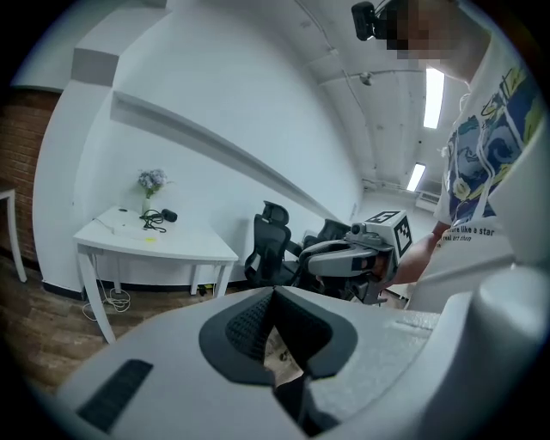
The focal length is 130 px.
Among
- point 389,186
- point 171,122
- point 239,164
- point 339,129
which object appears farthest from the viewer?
point 389,186

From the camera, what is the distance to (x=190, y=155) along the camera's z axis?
2.985 feet

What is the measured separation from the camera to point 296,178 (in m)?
1.649

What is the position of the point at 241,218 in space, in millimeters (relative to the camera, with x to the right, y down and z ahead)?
(-388, -3, 1430)

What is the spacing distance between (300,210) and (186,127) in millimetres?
1877

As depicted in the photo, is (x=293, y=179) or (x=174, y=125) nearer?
(x=174, y=125)

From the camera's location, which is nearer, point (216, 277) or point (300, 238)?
point (216, 277)

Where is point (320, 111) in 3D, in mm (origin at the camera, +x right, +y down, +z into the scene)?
(733, -1742, 1674)

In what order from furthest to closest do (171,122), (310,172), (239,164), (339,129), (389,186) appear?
(389,186) > (339,129) > (310,172) > (239,164) > (171,122)

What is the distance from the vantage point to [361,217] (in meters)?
4.659

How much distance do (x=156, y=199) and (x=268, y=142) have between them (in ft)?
3.803

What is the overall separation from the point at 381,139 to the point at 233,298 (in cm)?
368.8

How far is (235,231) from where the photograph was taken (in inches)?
55.73

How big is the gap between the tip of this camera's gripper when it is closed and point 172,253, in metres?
0.625

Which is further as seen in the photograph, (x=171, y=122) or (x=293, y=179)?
(x=293, y=179)

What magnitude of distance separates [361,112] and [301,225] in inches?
96.82

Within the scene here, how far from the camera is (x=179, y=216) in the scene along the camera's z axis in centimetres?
97.6

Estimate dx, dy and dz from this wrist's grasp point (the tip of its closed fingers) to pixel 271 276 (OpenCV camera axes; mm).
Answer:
(-42, 507, 1092)

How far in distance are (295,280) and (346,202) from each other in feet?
9.570

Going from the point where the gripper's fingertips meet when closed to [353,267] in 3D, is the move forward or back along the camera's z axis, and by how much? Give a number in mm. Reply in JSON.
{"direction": "forward", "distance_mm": 44}

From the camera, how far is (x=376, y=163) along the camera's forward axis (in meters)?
3.015

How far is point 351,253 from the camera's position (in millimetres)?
162

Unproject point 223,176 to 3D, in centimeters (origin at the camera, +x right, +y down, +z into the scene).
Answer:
(-49.8, -41.0, 117.0)

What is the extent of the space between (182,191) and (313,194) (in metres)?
1.767

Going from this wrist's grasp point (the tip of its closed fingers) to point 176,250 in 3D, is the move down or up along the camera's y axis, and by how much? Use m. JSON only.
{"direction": "down", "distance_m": 0.100}

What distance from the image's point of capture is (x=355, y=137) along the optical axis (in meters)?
2.445

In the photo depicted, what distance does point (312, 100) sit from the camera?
149.2 centimetres
